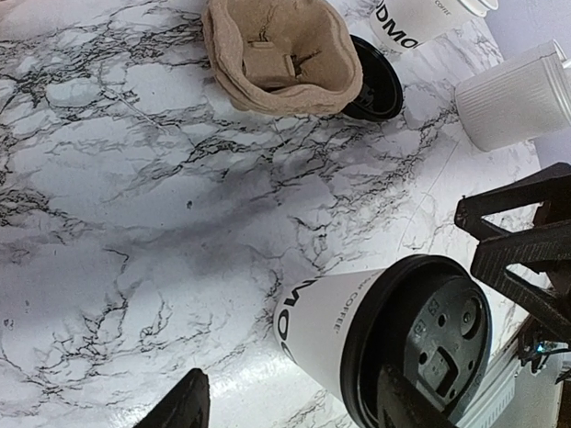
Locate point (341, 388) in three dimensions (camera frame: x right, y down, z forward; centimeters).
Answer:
(2.1, 6.7, 10.5)

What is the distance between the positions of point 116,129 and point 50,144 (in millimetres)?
46

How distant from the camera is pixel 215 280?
192mm

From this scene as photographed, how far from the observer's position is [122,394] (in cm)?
15.4

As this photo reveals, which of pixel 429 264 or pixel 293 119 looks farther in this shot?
pixel 293 119

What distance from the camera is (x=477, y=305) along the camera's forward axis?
0.383 ft

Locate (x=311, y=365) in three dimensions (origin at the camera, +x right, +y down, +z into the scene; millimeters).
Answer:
(12, 71, 134)

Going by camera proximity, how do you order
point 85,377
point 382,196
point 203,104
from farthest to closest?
point 382,196
point 203,104
point 85,377

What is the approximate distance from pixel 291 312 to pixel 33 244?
0.16 metres

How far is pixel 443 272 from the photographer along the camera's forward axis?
0.395 feet

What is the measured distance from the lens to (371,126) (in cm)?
26.9

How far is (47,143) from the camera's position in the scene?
0.15 m

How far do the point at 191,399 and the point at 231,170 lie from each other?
0.510ft

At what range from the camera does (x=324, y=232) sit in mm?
231

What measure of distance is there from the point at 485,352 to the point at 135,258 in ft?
0.66

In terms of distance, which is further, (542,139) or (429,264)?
(542,139)

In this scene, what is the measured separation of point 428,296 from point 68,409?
215 mm

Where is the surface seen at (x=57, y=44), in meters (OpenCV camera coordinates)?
(-0.165, -0.124, 0.161)

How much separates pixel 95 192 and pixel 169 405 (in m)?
0.15

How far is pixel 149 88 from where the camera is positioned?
0.19 meters

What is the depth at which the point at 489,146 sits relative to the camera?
344 mm

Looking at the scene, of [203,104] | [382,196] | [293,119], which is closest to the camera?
[203,104]

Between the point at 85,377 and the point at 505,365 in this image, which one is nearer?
the point at 85,377
